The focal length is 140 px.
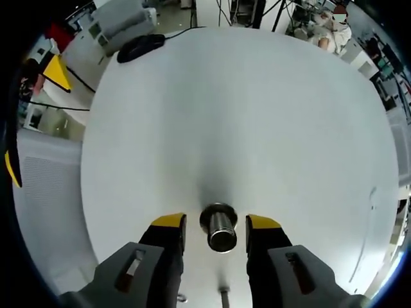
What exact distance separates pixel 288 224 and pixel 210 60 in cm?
26.3

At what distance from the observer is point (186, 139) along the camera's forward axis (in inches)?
6.13

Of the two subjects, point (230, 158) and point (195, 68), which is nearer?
point (230, 158)

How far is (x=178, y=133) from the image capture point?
0.516 feet

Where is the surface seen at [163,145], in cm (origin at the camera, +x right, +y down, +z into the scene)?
(-5.5, -1.3, 15.5)

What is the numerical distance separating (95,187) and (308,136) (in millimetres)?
319

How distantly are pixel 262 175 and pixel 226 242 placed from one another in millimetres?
92

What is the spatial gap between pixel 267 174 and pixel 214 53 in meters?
0.212

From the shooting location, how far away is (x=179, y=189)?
145 mm

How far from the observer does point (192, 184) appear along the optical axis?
14.5 centimetres

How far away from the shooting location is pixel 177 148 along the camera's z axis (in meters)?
0.154

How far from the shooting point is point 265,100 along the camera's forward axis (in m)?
0.165

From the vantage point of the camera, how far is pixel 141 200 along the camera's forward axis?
0.468ft

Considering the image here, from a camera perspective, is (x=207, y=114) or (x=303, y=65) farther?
(x=303, y=65)

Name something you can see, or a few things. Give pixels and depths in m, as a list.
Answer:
- large bolt (219,233): 0.076 m

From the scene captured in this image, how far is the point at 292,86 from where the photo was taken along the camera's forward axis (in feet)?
0.563

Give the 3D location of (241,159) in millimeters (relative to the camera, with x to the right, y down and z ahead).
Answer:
(35, 3, 150)

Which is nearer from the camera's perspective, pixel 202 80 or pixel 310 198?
pixel 310 198
